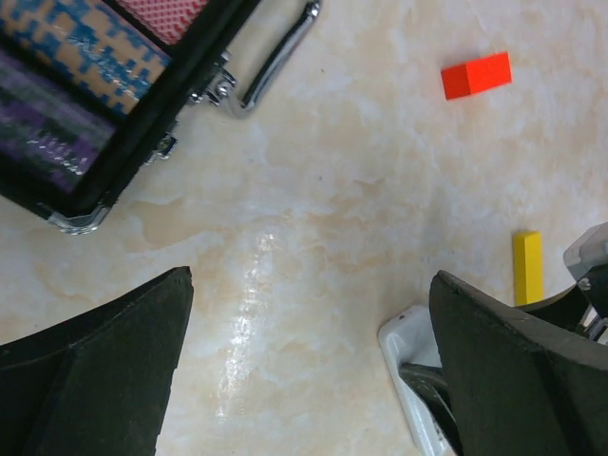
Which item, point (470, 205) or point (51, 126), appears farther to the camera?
point (470, 205)

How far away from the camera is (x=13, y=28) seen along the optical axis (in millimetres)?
168

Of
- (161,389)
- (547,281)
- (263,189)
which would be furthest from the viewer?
(547,281)

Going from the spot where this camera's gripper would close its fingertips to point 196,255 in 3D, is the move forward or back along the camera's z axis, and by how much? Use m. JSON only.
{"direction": "forward", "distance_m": 0.103}

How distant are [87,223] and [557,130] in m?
0.423

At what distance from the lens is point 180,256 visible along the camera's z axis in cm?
24.7

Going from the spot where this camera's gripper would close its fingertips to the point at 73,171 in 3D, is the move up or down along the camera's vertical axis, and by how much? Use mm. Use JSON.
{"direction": "up", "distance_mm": 44}

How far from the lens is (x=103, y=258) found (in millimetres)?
228

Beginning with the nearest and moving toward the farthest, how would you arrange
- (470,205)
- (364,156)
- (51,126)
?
(51,126) → (364,156) → (470,205)

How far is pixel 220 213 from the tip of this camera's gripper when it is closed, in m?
0.122

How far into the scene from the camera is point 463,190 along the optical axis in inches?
13.81

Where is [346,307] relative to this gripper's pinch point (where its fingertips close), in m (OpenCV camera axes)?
(0.030, 0.040, 0.157)

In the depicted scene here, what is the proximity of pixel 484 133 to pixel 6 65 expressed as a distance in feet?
1.110

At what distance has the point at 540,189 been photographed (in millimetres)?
400

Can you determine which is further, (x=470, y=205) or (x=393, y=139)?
(x=470, y=205)

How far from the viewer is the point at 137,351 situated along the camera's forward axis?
0.104m

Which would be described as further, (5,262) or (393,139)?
(393,139)

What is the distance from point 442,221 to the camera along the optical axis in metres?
0.343

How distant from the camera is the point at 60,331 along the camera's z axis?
89mm

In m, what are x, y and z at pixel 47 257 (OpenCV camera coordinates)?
(-0.135, 0.016, 0.215)

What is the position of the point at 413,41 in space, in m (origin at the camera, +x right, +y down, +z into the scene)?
(0.084, -0.143, 0.312)

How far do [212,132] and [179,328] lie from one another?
0.145m

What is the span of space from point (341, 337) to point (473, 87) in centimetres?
21.5

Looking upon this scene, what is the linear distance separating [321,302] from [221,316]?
0.073 meters

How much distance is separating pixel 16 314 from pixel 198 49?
0.165 metres

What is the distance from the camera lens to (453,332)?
0.122 m

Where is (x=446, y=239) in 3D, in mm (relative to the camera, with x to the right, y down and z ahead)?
(121, 10, 347)
